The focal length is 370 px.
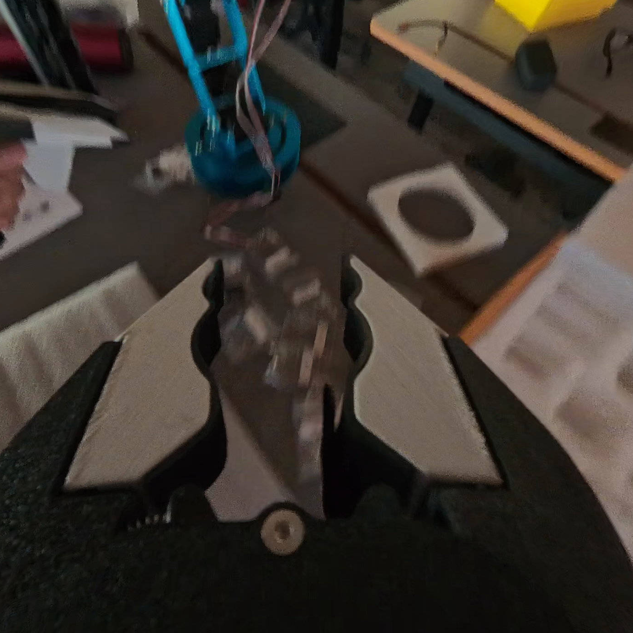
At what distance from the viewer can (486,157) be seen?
1739 millimetres

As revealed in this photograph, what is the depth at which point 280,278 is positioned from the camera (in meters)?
0.388

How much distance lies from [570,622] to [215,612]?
44 mm

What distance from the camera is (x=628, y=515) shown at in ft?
0.880

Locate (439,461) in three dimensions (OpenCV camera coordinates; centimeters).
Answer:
(2.1, 2.5, 6.8)

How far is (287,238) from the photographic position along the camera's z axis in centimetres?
41.1

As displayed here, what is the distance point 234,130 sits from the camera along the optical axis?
0.344 m

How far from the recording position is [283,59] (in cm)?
54.6

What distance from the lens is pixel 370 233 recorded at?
427mm

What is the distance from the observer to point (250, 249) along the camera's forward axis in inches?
15.67

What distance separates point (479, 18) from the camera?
3.724 feet

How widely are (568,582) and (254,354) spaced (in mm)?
310

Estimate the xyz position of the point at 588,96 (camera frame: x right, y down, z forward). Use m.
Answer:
(0.712, -0.595, 1.009)

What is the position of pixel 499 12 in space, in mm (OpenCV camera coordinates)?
(568, -973, 1159)

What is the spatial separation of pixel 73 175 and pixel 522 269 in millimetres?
536
